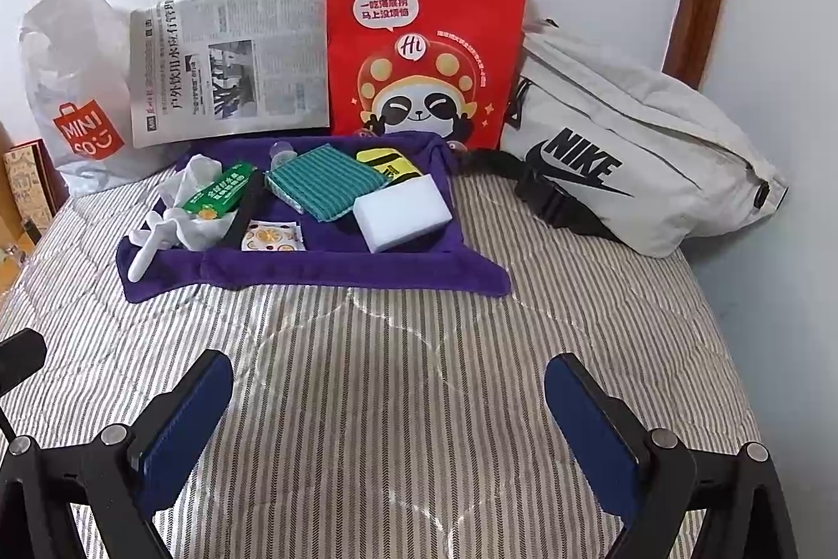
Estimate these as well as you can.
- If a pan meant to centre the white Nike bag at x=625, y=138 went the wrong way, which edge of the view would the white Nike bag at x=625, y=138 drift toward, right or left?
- Right.
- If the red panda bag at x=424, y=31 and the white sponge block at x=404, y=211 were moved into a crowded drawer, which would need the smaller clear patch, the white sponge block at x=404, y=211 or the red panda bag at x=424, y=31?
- The white sponge block.
